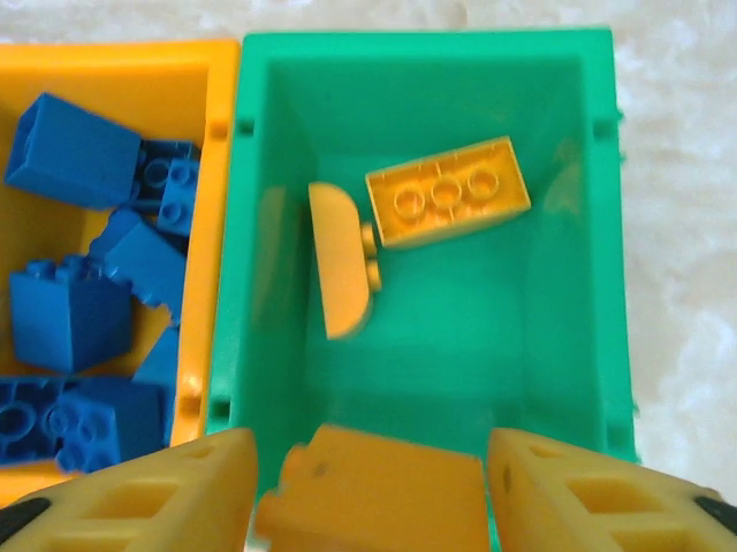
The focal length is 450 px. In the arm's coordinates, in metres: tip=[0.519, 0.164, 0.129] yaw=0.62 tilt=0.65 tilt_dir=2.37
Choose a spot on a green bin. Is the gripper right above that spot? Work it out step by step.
Green bin: at (426, 39)
Where the gripper would land: (371, 451)
Offset right in the image ≈ 0.014 m
Offset up in the image ≈ 0.121 m
Image right, in the arm's axes = (cos(yaw), sin(yaw)) = (cos(0.62), sin(0.62)) = (0.814, 0.581)
Image up, in the arm's axes = (-sin(yaw), cos(yaw)) = (-0.581, 0.814)
Move = offset right * image right + offset up * image up = 0.014 * (0.814, 0.581) + 0.121 * (-0.581, 0.814) = (-0.059, 0.107) m
Goal = tip + move = (0.519, 0.164) + (-0.059, 0.107) = (0.460, 0.271) m
Length of the move = sqrt((-0.059)^2 + 0.107^2) = 0.122 m
Lined up (within 0.02 m)? 0.122 >= 0.02, so no
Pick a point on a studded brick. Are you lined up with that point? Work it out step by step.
Studded brick: at (449, 192)
Where the gripper would land: (371, 451)
Offset right in the image ≈ 0.023 m
Offset up in the image ≈ 0.091 m
Image right, in the arm's axes = (cos(yaw), sin(yaw)) = (cos(0.62), sin(0.62)) = (0.814, 0.581)
Image up, in the arm's axes = (-sin(yaw), cos(yaw)) = (-0.581, 0.814)
Move = offset right * image right + offset up * image up = 0.023 * (0.814, 0.581) + 0.091 * (-0.581, 0.814) = (-0.034, 0.087) m
Goal = tip + move = (0.519, 0.164) + (-0.034, 0.087) = (0.485, 0.251) m
Length of the move = sqrt((-0.034)^2 + 0.087^2) = 0.093 m
Lined up (within 0.02 m)? 0.093 >= 0.02, so no
